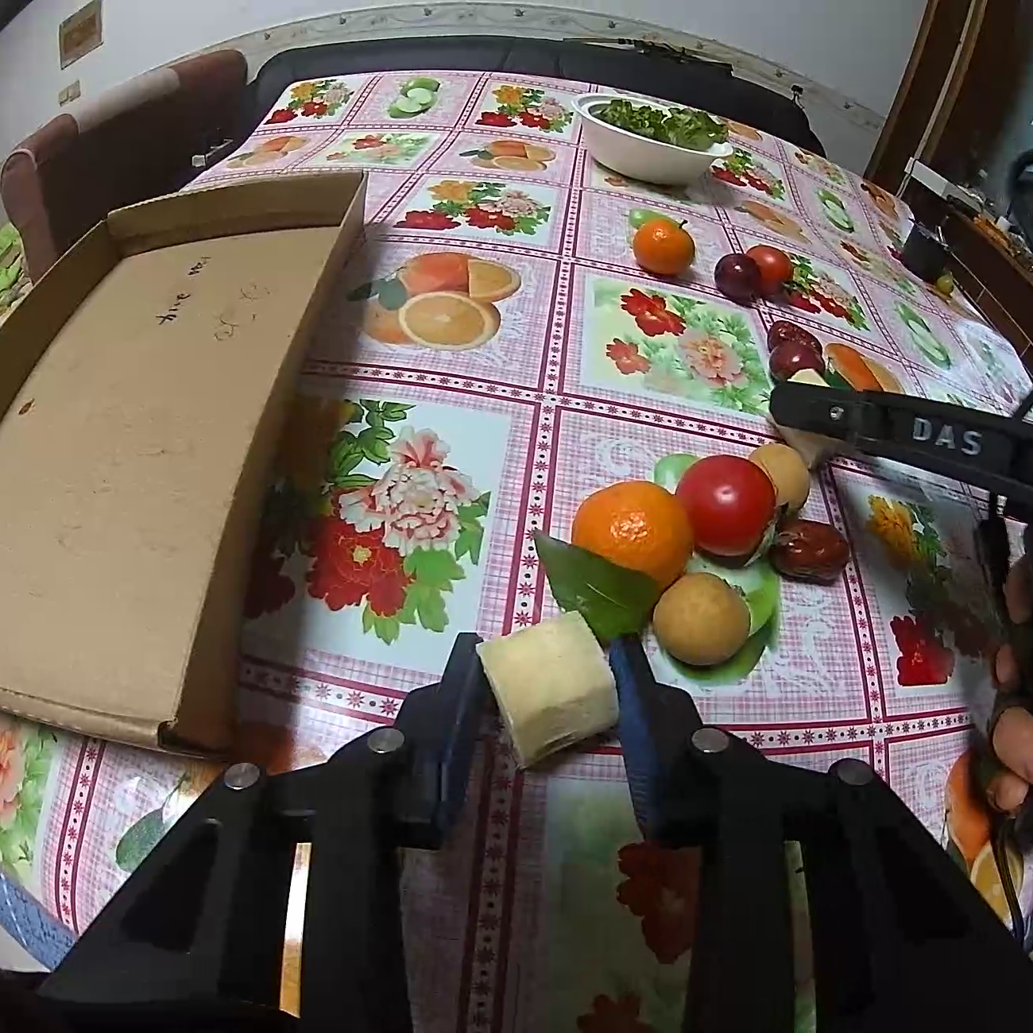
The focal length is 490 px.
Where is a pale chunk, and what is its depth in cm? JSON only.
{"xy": [551, 675], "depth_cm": 10.2}
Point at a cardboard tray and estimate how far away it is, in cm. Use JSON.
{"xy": [135, 521], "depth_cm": 12.2}
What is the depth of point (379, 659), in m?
0.12
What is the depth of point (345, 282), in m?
0.21
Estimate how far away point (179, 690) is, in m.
0.07
